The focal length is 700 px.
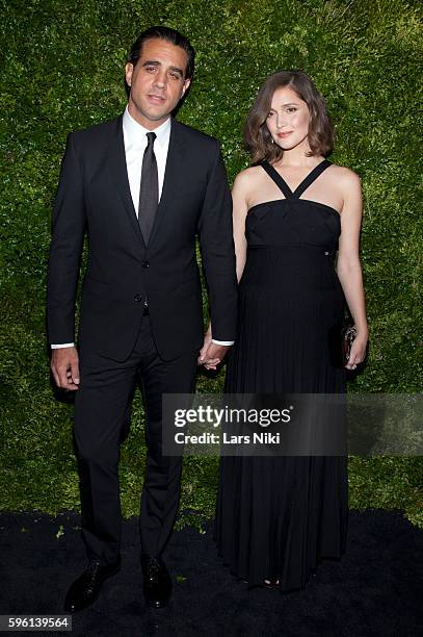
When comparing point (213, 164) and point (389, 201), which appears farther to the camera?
point (389, 201)

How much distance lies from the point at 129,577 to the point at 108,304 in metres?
1.36

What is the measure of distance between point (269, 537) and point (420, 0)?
105 inches

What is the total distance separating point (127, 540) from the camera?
11.7 ft

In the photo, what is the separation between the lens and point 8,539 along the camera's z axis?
3551 millimetres

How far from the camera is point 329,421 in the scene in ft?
10.4

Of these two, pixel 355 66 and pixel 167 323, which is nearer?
pixel 167 323

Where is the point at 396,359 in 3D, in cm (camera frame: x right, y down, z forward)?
(100, 22, 377)

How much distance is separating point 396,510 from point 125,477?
1.53 metres

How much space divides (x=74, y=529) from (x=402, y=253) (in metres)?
2.24

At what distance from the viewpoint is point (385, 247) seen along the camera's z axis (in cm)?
360

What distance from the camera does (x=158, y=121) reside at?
2795 millimetres

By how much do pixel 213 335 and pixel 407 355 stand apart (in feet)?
4.29

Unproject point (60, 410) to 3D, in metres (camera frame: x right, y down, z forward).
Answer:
(-0.82, 0.50, 3.78)

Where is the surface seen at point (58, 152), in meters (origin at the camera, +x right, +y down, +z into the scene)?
(-0.75, -0.81, 3.42)

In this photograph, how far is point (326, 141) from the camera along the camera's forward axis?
3.05 metres

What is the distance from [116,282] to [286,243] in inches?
28.8

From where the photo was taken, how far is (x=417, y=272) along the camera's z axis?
11.9 ft

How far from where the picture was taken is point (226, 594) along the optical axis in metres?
3.21

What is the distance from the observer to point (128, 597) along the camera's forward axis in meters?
3.15

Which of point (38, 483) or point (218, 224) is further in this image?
point (38, 483)
